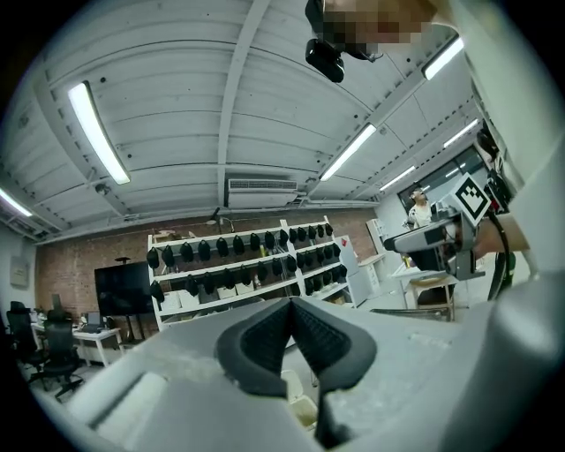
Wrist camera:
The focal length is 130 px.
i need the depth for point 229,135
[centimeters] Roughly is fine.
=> Roughly 137 centimeters.
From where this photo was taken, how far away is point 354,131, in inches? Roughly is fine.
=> That's 67 inches.
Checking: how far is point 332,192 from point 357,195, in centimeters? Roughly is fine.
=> It's about 91 centimeters.
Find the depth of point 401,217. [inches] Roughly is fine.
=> I'd say 158 inches.
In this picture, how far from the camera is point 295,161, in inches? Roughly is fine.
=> Roughly 85 inches from the viewpoint.
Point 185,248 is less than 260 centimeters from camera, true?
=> Yes
